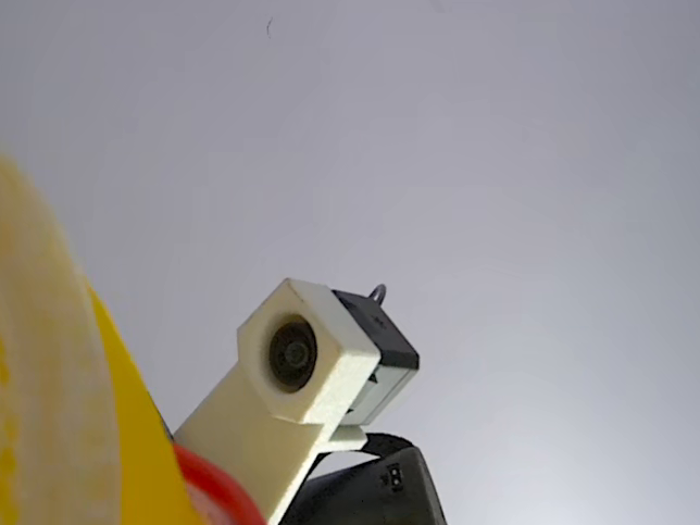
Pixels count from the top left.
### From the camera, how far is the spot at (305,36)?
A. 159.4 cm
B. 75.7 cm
B.

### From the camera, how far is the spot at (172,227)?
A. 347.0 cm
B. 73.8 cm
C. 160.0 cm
B.

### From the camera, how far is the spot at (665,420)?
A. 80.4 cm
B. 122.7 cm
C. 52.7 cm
A.

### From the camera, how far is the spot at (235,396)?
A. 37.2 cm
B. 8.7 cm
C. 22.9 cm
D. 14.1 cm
C.

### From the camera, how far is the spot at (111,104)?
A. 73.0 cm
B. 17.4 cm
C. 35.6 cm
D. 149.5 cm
A.

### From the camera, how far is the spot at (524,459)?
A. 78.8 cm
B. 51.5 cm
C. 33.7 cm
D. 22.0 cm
A.

